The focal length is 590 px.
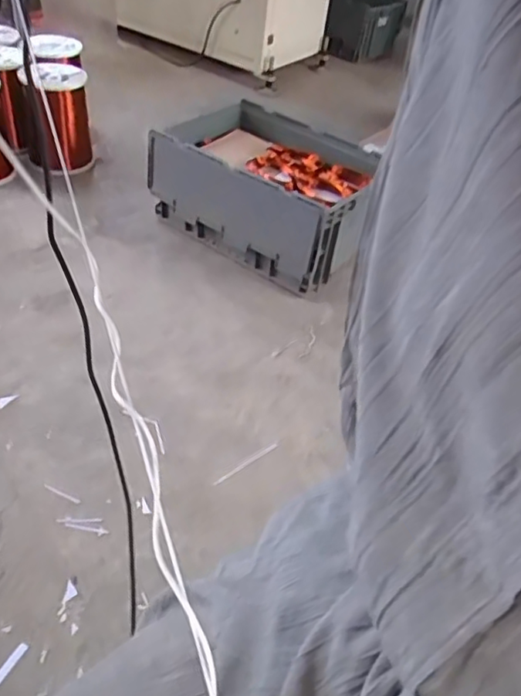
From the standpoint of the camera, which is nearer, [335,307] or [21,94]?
[335,307]

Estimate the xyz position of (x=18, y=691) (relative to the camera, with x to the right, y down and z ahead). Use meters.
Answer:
(-0.357, 0.505, 0.894)

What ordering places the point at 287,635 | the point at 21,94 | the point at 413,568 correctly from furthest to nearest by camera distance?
the point at 21,94 → the point at 287,635 → the point at 413,568

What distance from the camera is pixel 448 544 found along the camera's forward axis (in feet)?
0.78

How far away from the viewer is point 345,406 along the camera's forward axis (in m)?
0.35

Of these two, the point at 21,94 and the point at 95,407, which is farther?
the point at 21,94

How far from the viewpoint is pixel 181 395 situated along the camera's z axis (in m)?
1.37

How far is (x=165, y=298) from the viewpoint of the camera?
1.64 m

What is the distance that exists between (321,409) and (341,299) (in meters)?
0.44

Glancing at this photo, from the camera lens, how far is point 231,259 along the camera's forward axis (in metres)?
1.84

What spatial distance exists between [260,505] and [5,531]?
0.47 meters

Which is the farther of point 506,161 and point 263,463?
point 263,463

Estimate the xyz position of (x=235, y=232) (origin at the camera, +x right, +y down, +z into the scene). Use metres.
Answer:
(-0.076, -0.342, 1.752)

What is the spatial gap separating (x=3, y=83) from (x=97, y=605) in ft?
6.65

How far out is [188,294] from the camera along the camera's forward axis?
5.497 feet

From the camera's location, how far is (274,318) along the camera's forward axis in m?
1.65

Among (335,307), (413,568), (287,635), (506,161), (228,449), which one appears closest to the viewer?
(506,161)

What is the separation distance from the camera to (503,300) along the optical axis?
0.615 ft

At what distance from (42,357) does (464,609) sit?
1.36 metres

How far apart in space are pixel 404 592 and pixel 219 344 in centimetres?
132.3

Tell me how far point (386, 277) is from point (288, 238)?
4.604 feet

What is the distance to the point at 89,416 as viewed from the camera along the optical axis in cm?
127.2

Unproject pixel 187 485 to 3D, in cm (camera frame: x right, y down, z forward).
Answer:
(-14.2, 26.9, 117.3)
